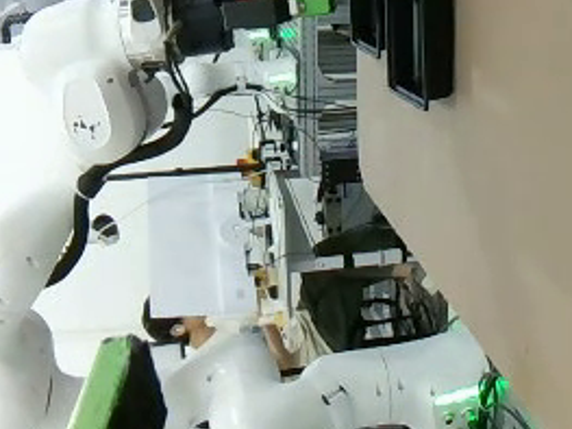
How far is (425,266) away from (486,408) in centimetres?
29.5

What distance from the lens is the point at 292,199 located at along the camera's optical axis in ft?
9.95

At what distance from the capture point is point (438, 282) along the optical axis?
82.1 centimetres

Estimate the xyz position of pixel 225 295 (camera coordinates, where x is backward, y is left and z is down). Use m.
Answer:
(-2.787, 0.219, 0.286)

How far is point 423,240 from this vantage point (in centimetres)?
86.6

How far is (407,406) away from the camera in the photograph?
108.5cm

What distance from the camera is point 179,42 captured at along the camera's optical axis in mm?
782

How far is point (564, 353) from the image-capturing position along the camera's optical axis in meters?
0.54

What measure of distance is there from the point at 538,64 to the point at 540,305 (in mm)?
183

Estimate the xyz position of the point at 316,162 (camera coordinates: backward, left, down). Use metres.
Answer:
(-2.822, -0.108, -0.186)

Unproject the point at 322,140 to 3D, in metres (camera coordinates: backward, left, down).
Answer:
(-2.782, -0.130, -0.261)

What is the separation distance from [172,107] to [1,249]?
0.887 ft

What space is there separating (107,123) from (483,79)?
14.90 inches

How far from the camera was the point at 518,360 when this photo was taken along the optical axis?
0.62 meters

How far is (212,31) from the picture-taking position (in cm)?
78.0

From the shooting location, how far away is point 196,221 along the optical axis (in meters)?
2.93
